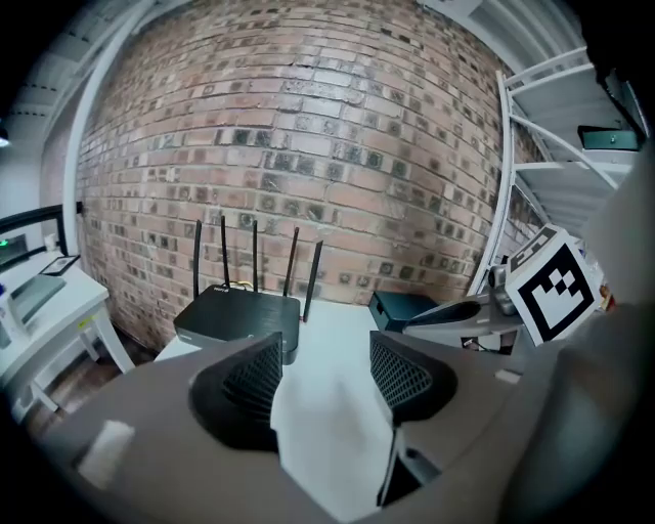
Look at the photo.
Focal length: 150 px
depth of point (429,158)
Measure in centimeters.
38.0 centimeters
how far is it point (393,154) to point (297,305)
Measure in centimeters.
49.5 centimeters
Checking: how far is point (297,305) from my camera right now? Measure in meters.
0.369 meters
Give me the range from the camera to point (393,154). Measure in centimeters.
37.6 centimeters
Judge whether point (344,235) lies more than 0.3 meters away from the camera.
yes
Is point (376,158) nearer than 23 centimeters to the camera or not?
no
